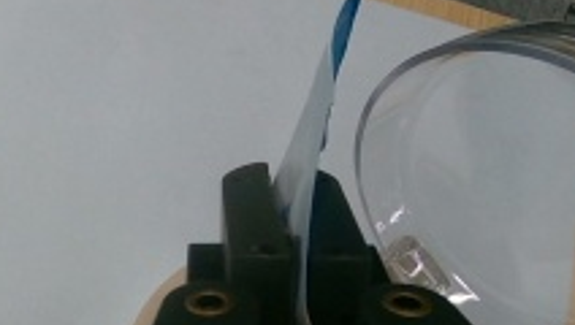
Measure pixel (343, 131) to pixel (560, 177), straight line. Report lengths in inches. Just the number.
=> 4.4
Measure pixel (107, 209) to pixel (107, 25), straight line. Report lengths in inches. Just the number.
=> 3.7
Measure pixel (267, 291) to pixel (280, 50), straight line. Report lengths in inches. Just the number.
=> 9.0
So how far away from us is pixel (107, 25) in this picture, in inches? Just the number.
=> 11.4
